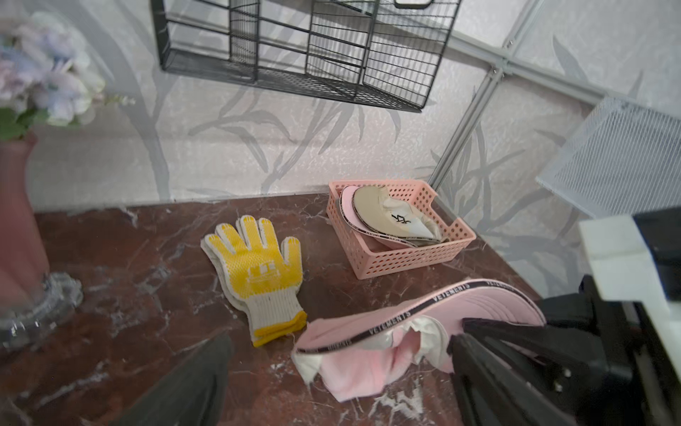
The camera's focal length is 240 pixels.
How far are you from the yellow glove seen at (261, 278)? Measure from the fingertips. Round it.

33 cm

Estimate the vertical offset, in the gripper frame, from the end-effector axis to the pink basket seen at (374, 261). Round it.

18 cm down

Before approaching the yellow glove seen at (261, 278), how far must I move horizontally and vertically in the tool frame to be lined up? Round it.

13 cm to the left, 18 cm down

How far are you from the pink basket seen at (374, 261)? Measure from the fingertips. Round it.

34 cm

